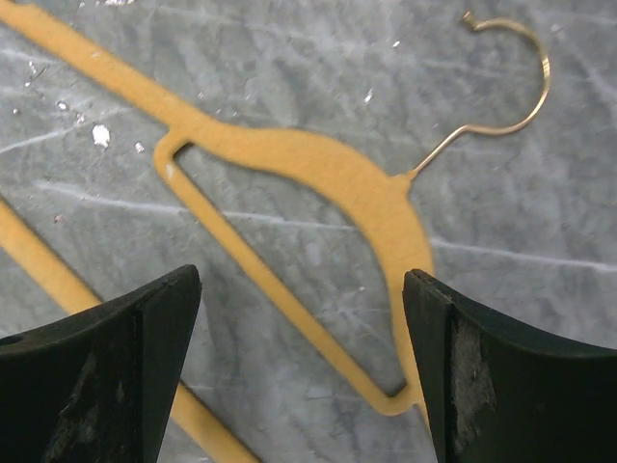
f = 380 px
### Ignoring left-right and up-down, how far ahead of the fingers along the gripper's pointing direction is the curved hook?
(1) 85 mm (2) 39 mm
(1) 85 mm

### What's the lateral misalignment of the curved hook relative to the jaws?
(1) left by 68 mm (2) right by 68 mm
(2) right by 68 mm

